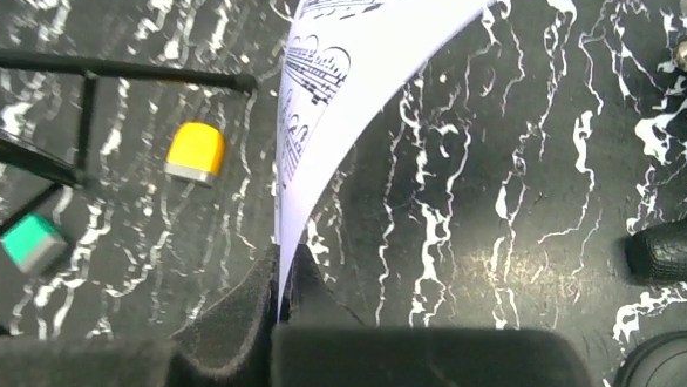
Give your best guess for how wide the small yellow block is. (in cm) Measured across, the small yellow block comes to 4.8 cm.
